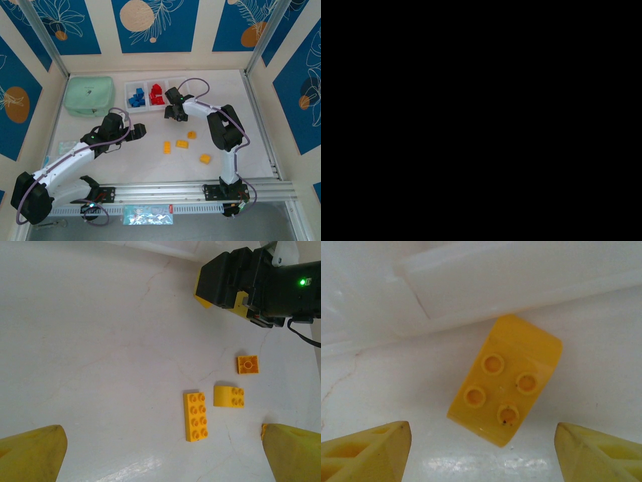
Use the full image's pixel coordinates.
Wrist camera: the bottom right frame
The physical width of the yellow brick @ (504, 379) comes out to 3.1 cm.
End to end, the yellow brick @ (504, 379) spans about 5.7 cm.
